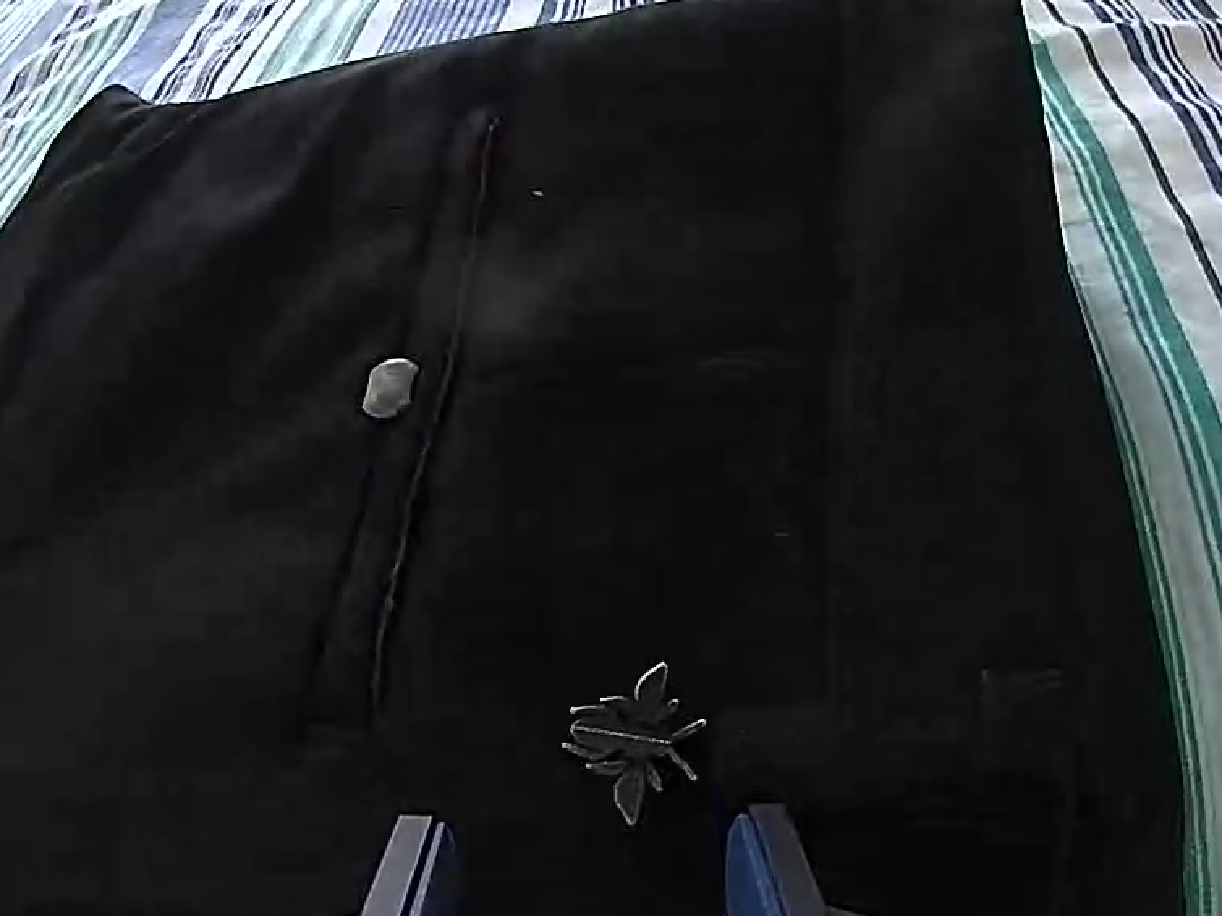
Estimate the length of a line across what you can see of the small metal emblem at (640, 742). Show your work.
Physical size ≈ 1.5 cm
Edge pixels: (606, 696), (671, 785)
Size in the image = sqrt((671 - 606)^2 + (785 - 696)^2) = 110 px
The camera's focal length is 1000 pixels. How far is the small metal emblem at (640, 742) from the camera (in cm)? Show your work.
Depth = focal length * physical size / size in the image = 1000 * 1.5 / 110 = 13.6 cm
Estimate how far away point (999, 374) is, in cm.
12.5
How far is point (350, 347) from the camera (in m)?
0.17
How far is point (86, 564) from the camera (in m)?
0.18
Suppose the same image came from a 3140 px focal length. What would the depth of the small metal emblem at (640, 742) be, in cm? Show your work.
Depth = focal length * physical size / size in the image = 3140 * 1.5 / 110 = 42.8 cm
